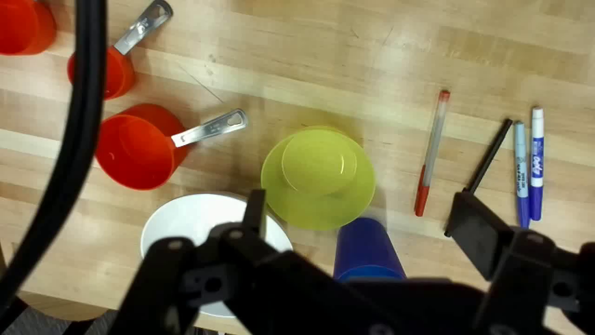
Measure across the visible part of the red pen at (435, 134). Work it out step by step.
Physical size: about 15.3 cm
Opposite edges: (417, 216), (445, 89)
Size in pixels = sqrt((445 - 417)^2 + (216 - 89)^2) = 130 px
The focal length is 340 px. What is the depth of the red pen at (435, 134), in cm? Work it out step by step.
Distance = focal length * physical size / size in pixels = 340 * 15.3 / 130 = 40.0 cm
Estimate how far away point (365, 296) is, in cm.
8.7
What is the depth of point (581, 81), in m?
0.334
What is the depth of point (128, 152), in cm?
40.2
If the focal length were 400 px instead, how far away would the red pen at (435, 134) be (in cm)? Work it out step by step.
Distance = focal length * physical size / size in pixels = 400 * 15.3 / 130 = 47.1 cm
